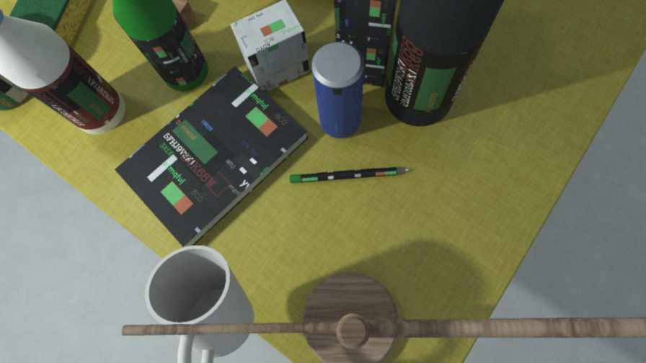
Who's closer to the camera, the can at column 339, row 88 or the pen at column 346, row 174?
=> the can
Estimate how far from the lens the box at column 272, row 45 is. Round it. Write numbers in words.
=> forty-eight centimetres
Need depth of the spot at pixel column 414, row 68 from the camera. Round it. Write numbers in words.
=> forty-two centimetres
